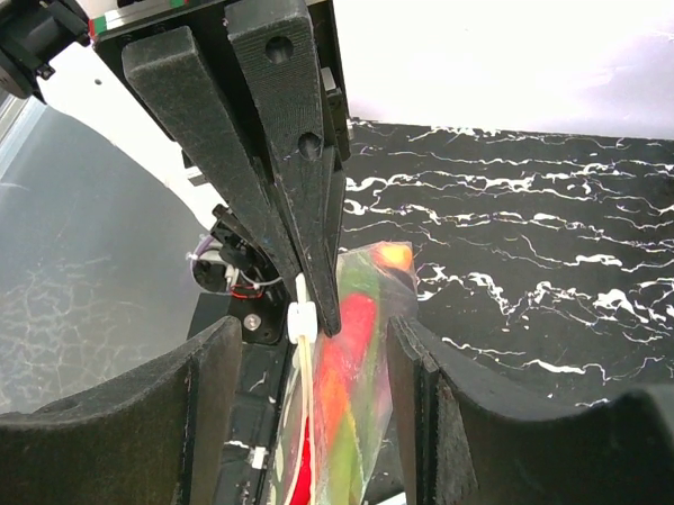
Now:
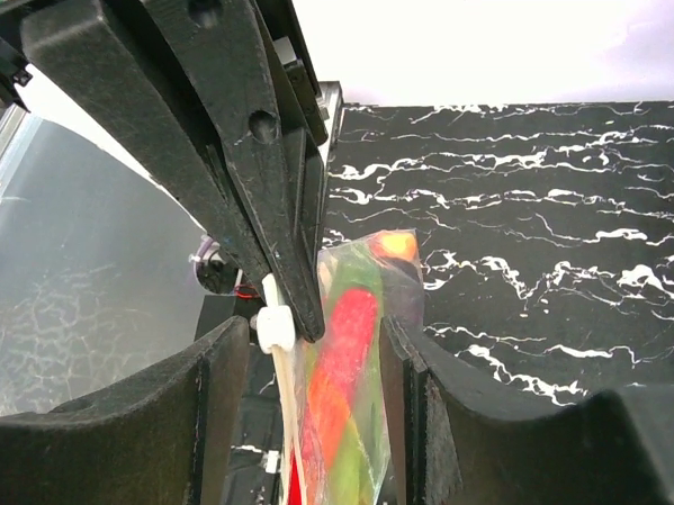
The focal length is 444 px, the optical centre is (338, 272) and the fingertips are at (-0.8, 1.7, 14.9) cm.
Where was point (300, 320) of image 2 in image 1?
[322, 316]
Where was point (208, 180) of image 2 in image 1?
[256, 188]
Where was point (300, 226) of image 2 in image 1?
[324, 233]
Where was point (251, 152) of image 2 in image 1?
[297, 166]
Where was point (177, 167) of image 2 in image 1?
[231, 174]
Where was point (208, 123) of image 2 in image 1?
[262, 139]
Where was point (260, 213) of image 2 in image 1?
[298, 219]
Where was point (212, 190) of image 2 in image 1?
[258, 197]
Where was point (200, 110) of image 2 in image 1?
[255, 127]
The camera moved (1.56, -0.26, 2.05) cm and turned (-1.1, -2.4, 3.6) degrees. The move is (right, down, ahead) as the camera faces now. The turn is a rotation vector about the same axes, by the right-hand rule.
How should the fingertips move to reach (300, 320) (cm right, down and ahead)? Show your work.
Same point in image 1: (322, 316)
Lens distortion: small
With the camera's turn undone = (322, 316) rotated by (1.1, 2.4, -3.6) degrees = (343, 308)
Disparity in x = 343 − 300 = 43 px
Pixels from centre = 343 − 338 = 5 px
Depth = (focal length × move right − pixels from centre × move ahead) ÷ disparity = (444 × 1.56 − 5 × 2.05) ÷ 43 = (692.64 − 10.25) ÷ 43 = 682.39 ÷ 43 = 15.9 cm
Right of the camera = (x − centre x) × depth ÷ focal length = (300 − 338) × 15.9 ÷ 444 = -1.4 cm
Down from the camera = (y − centre y) × depth ÷ focal length = (320 − 272) × 15.9 ÷ 444 = 1.7 cm
Offset = (right, down, depth) − fingertips = (-1.4, 1.7, 15.9) − (-0.8, 1.7, 14.9) = (-0.6, 0.0, 1.0) cm
Is that point where the fingertips would close? maybe
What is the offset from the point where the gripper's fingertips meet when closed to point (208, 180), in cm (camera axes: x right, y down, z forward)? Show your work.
Same point in image 1: (256, 188)
Lens distortion: small
With the camera's turn undone = (256, 188) rotated by (1.1, 2.4, -3.6) degrees = (269, 184)
Disparity in x = 269 − 208 = 61 px
Pixels from centre = 269 − 338 = -69 px
Depth = (focal length × move right − pixels from centre × move ahead) ÷ disparity = (444 × 1.56 − (-69) × 2.05) ÷ 61 = (692.64 − (-141.45)) ÷ 61 = 834.09 ÷ 61 = 13.7 cm
Right of the camera = (x − centre x) × depth ÷ focal length = (208 − 338) × 13.7 ÷ 444 = -4.0 cm
Down from the camera = (y − centre y) × depth ÷ focal length = (180 − 272) × 13.7 ÷ 444 = -2.8 cm
Offset = (right, down, depth) − fingertips = (-4.0, -2.8, 13.7) − (-0.8, 1.7, 14.9) = (-3.2, -4.5, -1.2) cm
Is that point where the fingertips would close? no
